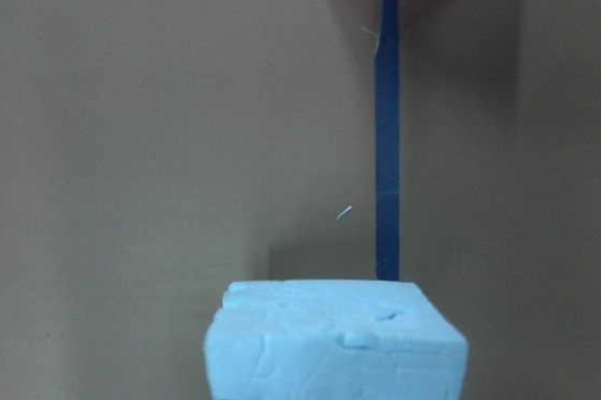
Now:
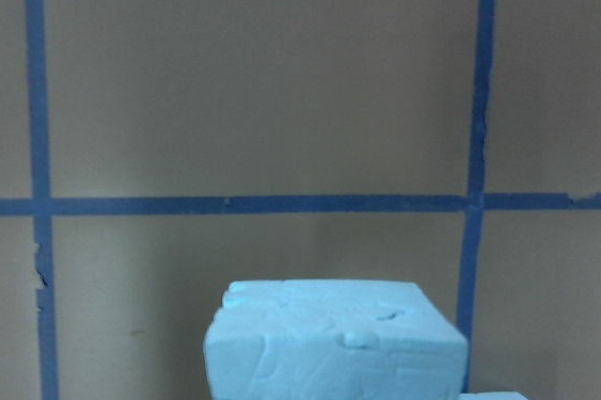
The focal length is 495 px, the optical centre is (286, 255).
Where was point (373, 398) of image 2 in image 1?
moved
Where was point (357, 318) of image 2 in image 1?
moved
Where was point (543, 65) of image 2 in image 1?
out of view
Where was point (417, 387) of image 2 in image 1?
moved
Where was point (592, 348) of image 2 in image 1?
out of view
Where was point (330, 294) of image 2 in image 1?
moved
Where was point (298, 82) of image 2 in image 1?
out of view
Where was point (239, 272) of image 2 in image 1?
out of view
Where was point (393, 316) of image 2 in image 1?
moved
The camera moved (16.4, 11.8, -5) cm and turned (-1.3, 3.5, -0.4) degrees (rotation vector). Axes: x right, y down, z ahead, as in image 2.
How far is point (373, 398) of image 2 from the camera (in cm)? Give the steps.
In image 1: it moved, so can't triangulate
Estimated depth: about 11.5 cm
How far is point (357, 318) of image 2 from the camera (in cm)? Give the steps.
In image 1: it moved, so can't triangulate
Estimated depth: about 12.5 cm
